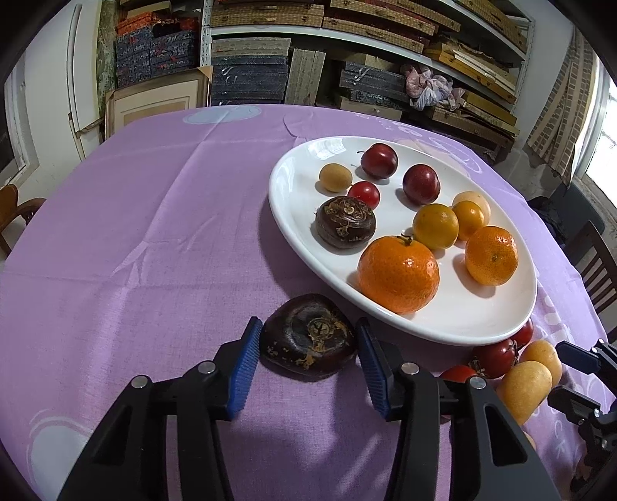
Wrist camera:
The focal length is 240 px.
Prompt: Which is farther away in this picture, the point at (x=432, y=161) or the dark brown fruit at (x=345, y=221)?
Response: the point at (x=432, y=161)

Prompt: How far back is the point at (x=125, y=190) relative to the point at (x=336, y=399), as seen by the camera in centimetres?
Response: around 9.1 cm

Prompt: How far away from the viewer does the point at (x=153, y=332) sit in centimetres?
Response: around 11.6 cm

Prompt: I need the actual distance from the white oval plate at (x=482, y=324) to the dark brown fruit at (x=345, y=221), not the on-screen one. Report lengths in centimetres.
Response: around 12.2 cm

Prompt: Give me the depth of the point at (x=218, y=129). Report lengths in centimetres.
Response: around 32.6 cm

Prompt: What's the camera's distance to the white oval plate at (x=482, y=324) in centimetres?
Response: around 13.0 cm

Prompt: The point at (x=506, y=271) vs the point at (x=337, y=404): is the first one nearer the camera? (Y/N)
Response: N

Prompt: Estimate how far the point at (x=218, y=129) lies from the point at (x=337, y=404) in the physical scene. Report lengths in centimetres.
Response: around 40.1 cm

